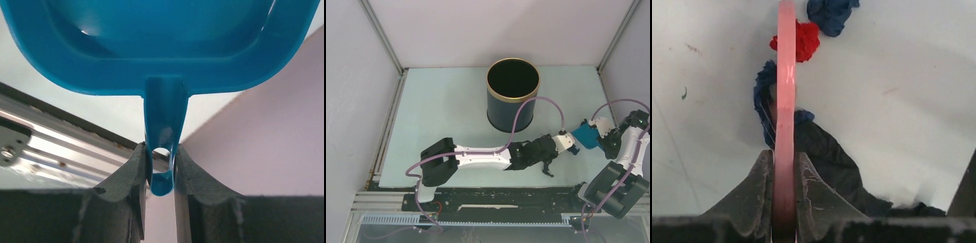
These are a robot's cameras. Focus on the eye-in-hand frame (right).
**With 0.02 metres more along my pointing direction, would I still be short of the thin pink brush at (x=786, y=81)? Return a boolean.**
false

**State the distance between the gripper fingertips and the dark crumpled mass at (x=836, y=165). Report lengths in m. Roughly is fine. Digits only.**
0.13

